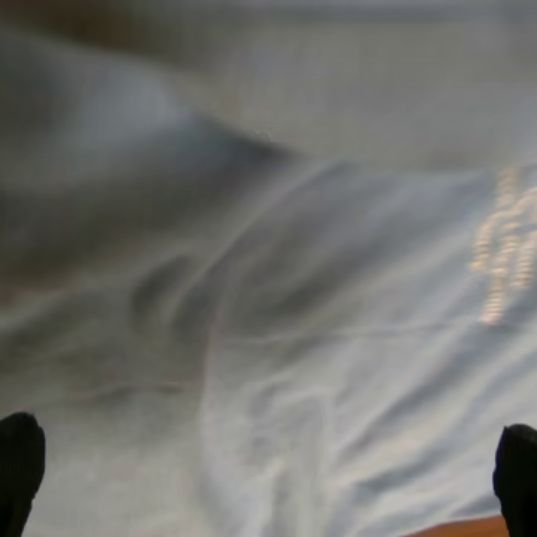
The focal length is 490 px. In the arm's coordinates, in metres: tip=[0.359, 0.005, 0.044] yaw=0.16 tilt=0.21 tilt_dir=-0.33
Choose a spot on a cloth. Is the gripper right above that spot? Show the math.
Cloth: pixel (273, 319)
Where the gripper would land: (237, 297)
Offset right in the image ≈ 0.011 m
Offset up in the image ≈ -0.009 m
Image right, in the arm's axes = (cos(yaw), sin(yaw)) = (cos(0.16), sin(0.16)) = (0.987, 0.159)
Image up, in the arm's axes = (-sin(yaw), cos(yaw)) = (-0.159, 0.987)
Move = offset right · image right + offset up · image up = 0.011 · (0.987, 0.159) + (-0.009) · (-0.159, 0.987) = (0.012, -0.007) m
Target = tip + move = (0.359, 0.005) + (0.012, -0.007) = (0.371, -0.002) m
Length of the move = √(0.012² + (-0.007)²) = 0.014 m
Lined up (within 0.02 m)? 0.014 < 0.02, so yes
